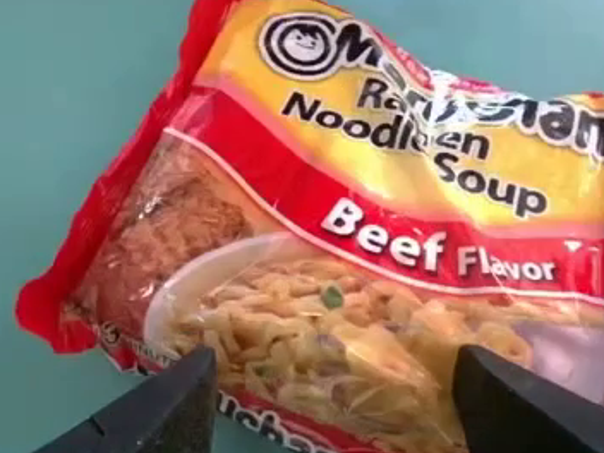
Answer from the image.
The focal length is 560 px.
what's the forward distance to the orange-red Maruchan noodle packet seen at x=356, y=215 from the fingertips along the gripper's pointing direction 2.6 cm
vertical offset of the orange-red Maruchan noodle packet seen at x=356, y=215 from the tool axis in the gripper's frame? up 2.7 cm
